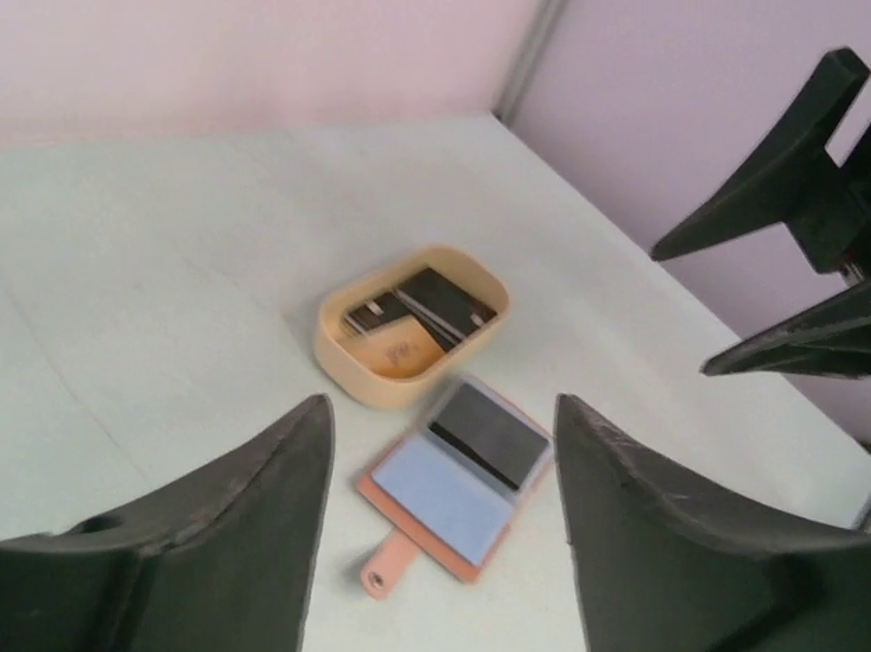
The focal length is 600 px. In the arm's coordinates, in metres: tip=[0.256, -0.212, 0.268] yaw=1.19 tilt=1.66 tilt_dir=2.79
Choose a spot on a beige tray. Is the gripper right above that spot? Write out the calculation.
Beige tray: pixel (386, 393)
Going straight down, the gripper lands: below the image
Offset right in the image ~ 0.035 m
Offset up in the image ~ 0.195 m
Image right, in the arm's axes = (cos(yaw), sin(yaw)) = (cos(1.19), sin(1.19)) = (0.372, 0.928)
Image up, in the arm's axes = (-sin(yaw), cos(yaw)) = (-0.928, 0.372)
Move = offset right * image right + offset up * image up = 0.035 * (0.372, 0.928) + 0.195 * (-0.928, 0.372) = (-0.168, 0.105) m
Goal = tip + move = (0.256, -0.212) + (-0.168, 0.105) = (0.088, -0.107) m
Length of the move = sqrt((-0.168)**2 + 0.105**2) = 0.198 m
Lined up (within 0.02 m)? 0.198 >= 0.02, so no
